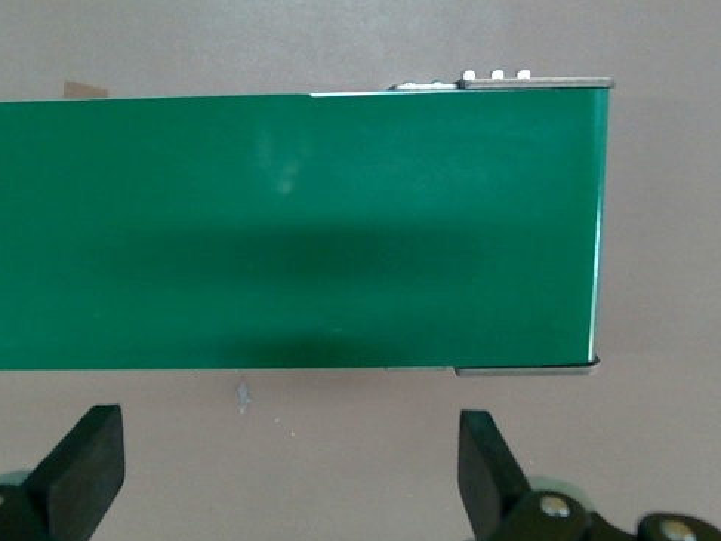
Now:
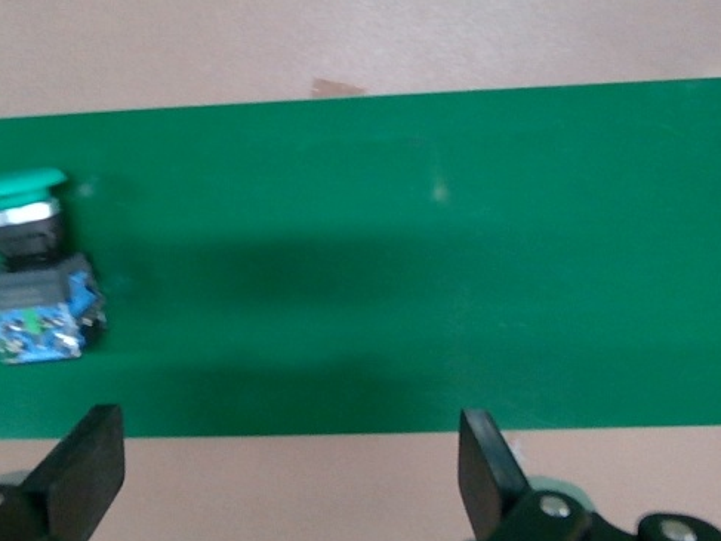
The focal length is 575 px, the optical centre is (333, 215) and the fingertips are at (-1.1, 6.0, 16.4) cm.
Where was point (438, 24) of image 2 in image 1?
[165, 38]
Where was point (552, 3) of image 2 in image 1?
[258, 23]
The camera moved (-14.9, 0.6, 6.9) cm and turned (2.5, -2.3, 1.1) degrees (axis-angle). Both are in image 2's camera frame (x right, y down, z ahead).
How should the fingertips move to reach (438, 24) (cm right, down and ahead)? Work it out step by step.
Match in image 1: (165, 38)
Lens distortion: small
With the camera's turn undone = (165, 38) rotated by (-2.5, 2.3, -1.1) degrees = (189, 70)
Shift in x = 189 - 438 = -249 px
Pixels from centre = 189 - 333 = -144 px
Depth = (focal length × move right - pixels from centre × move ahead) / shift = (575 × (-14.9) - (-144) × 6.9) / (-249) = (-8567.5 - (-993.6)) / (-249) = -7573.9 / (-249) = 30.4 cm
Right of the camera = (x - centre x) × depth / focal length = (438 - 333) × 30.4 / 575 = 5.6 cm
Down from the camera = (y - centre y) × depth / focal length = (24 - 215) × 30.4 / 575 = -10.1 cm
Offset = (right, down, depth) - fingertips = (5.6, -10.1, 30.4) - (-1.1, 6.0, 16.4) = (6.7, -16.1, 14.0) cm
Between the fingers? no
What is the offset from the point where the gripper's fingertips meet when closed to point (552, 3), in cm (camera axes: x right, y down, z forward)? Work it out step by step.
Match in image 1: (258, 23)
Lens distortion: small
With the camera's turn undone = (258, 23) rotated by (-2.5, 2.3, -1.1) degrees = (279, 53)
Shift in x = 279 - 552 = -273 px
Pixels from centre = 279 - 333 = -54 px
Depth = (focal length × move right - pixels from centre × move ahead) / shift = (575 × (-14.9) - (-54) × 6.9) / (-273) = (-8567.5 - (-372.6)) / (-273) = -8194.9 / (-273) = 30.0 cm
Right of the camera ≈ 11.5 cm
Down from the camera ≈ -11.2 cm
Offset = (right, down, depth) - fingertips = (11.5, -11.2, 30.0) - (-1.1, 6.0, 16.4) = (12.6, -17.2, 13.6) cm
Between the fingers? no
